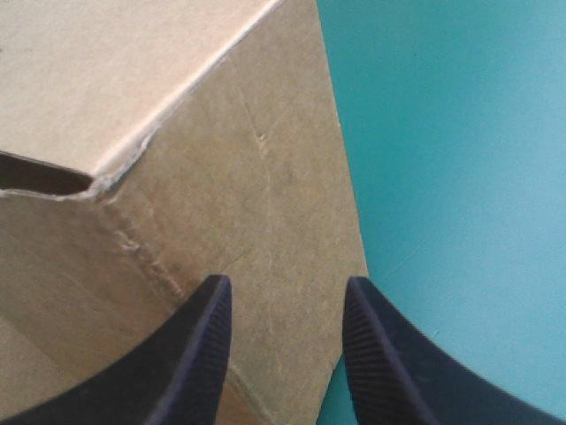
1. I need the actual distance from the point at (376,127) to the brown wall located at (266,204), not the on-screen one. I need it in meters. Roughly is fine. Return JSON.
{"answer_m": 0.21}
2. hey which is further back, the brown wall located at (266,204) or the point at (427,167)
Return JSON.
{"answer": "point at (427,167)"}
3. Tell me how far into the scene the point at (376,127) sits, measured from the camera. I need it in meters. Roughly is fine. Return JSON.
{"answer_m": 0.33}
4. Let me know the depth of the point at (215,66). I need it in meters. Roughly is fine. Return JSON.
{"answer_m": 0.11}
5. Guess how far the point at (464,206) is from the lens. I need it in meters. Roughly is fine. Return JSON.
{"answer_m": 0.27}
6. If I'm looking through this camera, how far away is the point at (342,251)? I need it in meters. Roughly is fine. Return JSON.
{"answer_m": 0.22}
